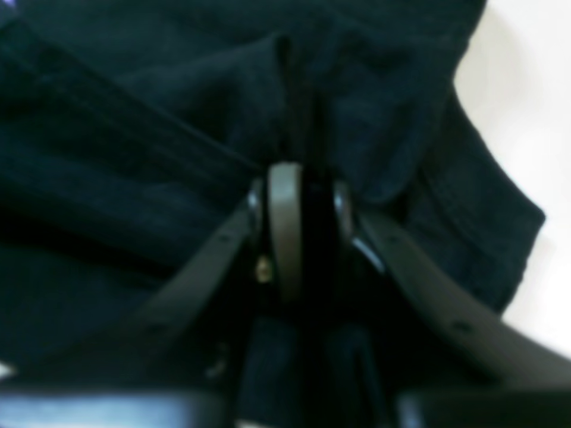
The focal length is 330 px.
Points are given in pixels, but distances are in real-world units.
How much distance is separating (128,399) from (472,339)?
0.162ft

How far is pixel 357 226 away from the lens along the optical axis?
3.44 inches

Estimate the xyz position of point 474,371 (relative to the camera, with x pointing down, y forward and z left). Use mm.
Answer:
(23, 45, -27)

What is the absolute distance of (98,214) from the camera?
13.9 centimetres

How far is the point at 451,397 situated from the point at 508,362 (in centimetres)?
1.6

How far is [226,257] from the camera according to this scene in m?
0.079

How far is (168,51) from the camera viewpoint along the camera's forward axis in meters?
0.154

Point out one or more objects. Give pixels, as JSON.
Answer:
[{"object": "t-shirt", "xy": [125, 195]}]

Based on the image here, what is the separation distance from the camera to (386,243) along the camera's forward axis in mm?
78

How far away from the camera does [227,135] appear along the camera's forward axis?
0.452ft

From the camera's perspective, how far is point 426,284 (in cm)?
6.4

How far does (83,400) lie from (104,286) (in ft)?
0.373

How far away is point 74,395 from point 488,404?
49 mm

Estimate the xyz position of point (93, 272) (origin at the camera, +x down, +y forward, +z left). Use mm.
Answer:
(25, 143, 80)

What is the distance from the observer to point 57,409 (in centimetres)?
4.1
